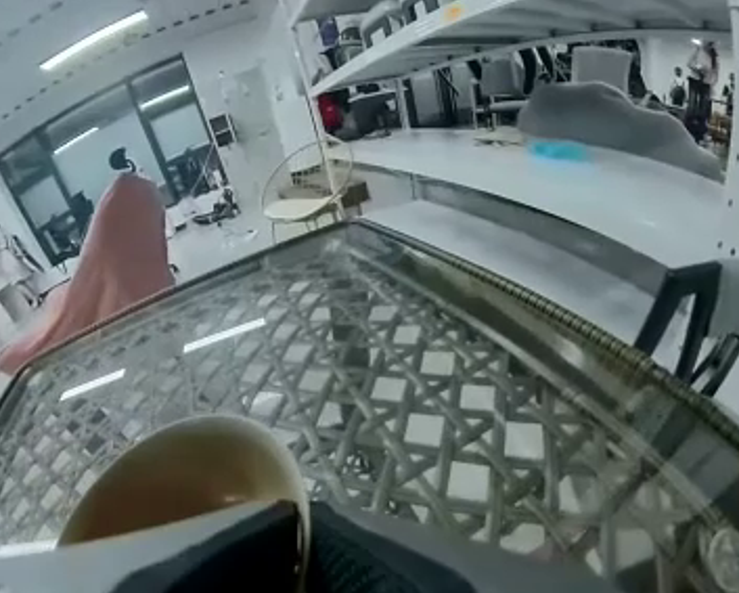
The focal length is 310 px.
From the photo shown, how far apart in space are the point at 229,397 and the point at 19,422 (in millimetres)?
314

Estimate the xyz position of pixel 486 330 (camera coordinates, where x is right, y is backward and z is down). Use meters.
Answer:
(0.096, -0.256, 0.026)

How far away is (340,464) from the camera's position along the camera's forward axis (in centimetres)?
17.3

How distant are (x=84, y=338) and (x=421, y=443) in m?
0.482

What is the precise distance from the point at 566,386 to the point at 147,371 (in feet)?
1.232

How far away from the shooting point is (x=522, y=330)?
0.246 m

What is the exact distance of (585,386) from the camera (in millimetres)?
194

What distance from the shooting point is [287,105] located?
402.5 cm

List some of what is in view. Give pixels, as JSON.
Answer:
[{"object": "bowl", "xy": [183, 478]}]

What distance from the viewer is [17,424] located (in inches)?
8.44

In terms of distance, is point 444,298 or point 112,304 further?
point 112,304

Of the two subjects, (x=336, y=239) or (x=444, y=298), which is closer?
(x=444, y=298)

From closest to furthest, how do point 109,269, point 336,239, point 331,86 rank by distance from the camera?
1. point 336,239
2. point 109,269
3. point 331,86

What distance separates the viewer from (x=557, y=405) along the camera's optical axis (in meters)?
0.187

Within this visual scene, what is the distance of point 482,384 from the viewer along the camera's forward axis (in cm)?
21.2

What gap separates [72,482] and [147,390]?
11.3 cm

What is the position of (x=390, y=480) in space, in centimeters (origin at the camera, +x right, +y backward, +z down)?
(1.5, -16.1, 10.3)

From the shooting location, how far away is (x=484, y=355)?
0.234 meters
